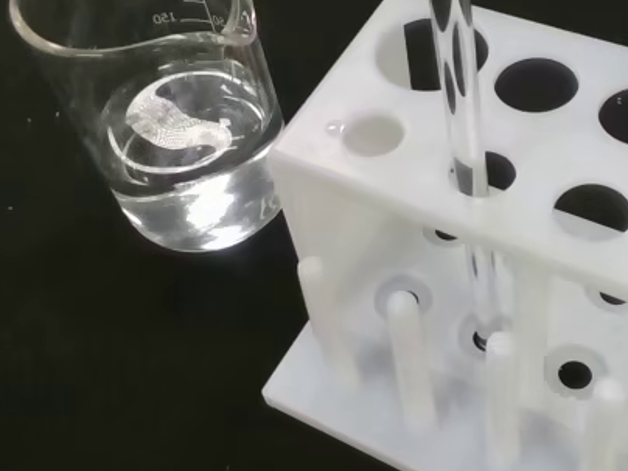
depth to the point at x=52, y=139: 384 millimeters
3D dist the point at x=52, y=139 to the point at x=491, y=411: 221 millimeters
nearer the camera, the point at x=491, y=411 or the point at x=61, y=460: The point at x=491, y=411
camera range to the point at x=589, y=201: 225 millimeters
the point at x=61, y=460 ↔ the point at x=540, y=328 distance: 155 millimeters
